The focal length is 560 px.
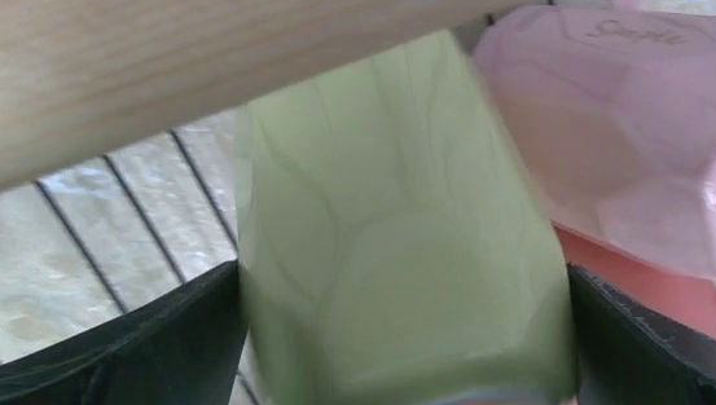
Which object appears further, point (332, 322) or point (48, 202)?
point (48, 202)

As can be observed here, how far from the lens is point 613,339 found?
0.101 meters

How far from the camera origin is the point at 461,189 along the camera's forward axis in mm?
113

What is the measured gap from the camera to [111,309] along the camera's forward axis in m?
0.272

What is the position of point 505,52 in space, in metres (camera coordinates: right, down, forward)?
(0.051, -0.052, 0.186)

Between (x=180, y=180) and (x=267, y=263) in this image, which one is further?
(x=180, y=180)

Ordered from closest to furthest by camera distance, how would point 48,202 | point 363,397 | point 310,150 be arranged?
1. point 363,397
2. point 310,150
3. point 48,202

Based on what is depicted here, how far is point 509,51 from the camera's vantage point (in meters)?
0.184

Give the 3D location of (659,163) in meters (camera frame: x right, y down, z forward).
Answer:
(0.073, -0.009, 0.126)

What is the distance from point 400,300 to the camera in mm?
104

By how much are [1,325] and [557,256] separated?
0.253 m

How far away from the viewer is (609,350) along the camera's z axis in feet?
0.339

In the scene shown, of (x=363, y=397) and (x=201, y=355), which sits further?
(x=201, y=355)

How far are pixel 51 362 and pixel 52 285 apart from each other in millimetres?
195

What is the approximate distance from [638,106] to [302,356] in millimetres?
100

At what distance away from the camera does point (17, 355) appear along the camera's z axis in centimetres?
27.6

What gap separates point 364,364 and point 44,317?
221 millimetres

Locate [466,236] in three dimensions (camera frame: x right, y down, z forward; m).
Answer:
(0.022, 0.007, 0.109)

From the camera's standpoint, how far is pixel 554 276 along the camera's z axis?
4.53 inches

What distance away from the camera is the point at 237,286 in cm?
13.9

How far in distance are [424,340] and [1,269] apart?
0.226 meters

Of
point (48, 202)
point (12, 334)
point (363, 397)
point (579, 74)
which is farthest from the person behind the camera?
point (12, 334)

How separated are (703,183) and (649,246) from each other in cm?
2.2
